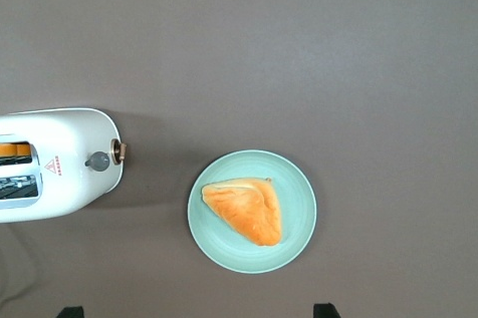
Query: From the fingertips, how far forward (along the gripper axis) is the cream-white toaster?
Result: Approximately 12.1 inches
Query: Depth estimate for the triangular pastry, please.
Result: Approximately 22.7 inches
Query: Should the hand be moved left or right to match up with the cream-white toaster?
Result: Left
